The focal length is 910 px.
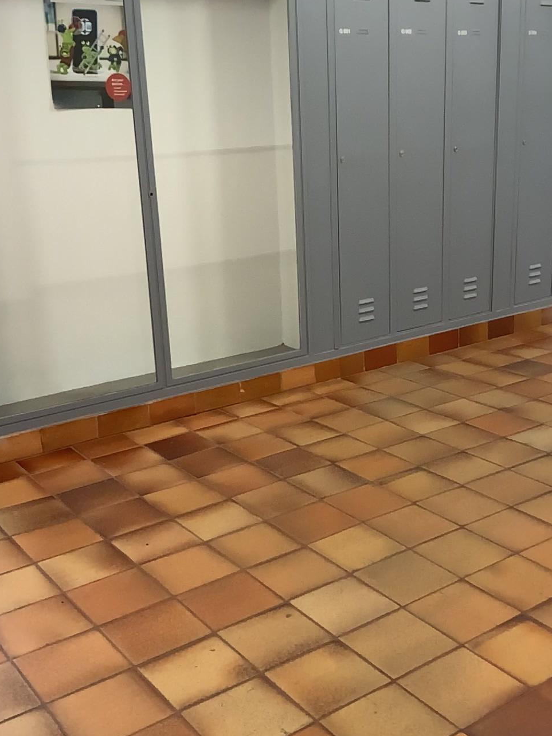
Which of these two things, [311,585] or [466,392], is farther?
[466,392]

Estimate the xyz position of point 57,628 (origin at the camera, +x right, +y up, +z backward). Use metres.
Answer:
(-0.64, -0.76, -2.71)

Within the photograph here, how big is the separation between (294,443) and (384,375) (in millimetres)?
1036

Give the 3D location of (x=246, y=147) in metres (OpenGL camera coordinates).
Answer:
(-0.15, 1.17, -4.82)

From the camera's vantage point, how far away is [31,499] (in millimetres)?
3566

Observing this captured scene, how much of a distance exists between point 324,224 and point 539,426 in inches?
60.2

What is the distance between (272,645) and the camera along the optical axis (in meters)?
2.57

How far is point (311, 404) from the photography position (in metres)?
4.46

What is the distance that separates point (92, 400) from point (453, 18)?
280 centimetres

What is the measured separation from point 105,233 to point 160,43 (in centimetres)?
93

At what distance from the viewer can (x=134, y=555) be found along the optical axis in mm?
3109

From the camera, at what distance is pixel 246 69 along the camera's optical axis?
470cm

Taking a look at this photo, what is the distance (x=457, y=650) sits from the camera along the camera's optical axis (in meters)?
2.50

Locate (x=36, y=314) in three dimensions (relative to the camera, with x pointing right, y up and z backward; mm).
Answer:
(-1127, 251, -4362)

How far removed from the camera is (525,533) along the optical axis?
3105 mm

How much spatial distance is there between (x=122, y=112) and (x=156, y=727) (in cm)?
295

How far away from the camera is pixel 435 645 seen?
2.53m

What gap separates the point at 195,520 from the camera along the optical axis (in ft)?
10.9

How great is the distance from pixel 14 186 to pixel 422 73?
2.23 m
